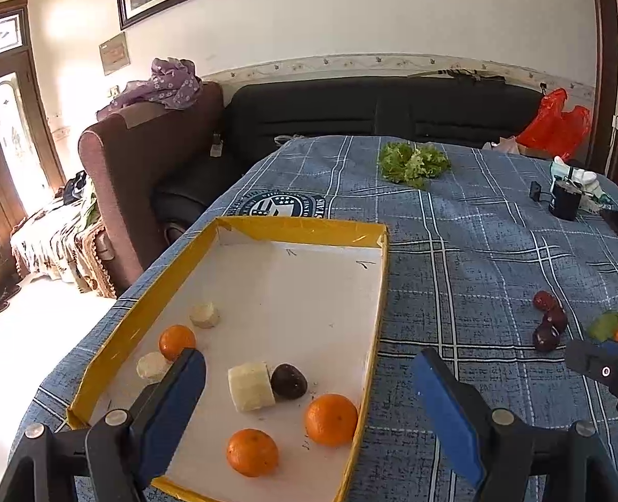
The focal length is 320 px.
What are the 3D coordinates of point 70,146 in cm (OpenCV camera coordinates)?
(-228.0, -103.3, 227.4)

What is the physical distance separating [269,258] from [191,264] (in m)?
0.096

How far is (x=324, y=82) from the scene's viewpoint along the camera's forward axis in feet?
4.834

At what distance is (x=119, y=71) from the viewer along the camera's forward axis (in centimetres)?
178.8

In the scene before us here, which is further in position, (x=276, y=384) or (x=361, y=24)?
(x=361, y=24)

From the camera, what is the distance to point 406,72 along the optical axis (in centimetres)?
145.0

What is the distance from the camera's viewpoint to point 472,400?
0.072 metres

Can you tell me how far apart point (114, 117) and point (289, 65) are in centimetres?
100.8

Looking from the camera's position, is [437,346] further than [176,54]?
No

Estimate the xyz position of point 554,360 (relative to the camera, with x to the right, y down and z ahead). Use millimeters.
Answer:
(229, 99, 215)

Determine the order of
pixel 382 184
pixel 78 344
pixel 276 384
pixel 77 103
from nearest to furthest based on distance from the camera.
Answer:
pixel 276 384 < pixel 78 344 < pixel 382 184 < pixel 77 103

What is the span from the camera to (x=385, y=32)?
4.471ft

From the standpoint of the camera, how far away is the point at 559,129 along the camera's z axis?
0.867m

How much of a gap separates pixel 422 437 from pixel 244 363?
0.161 meters

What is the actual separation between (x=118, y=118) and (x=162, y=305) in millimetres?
1171

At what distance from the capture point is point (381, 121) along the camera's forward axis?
4.622 ft

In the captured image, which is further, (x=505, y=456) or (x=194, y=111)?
(x=194, y=111)

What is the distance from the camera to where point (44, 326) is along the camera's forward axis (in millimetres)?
1358

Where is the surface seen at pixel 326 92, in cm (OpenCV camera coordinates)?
(8.8, -80.7, 146.0)

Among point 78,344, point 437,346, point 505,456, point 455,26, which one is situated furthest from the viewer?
point 455,26

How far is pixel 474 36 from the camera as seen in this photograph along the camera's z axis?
1230 millimetres

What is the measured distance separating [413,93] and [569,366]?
151.0 cm

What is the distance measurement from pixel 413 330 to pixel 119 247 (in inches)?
57.00
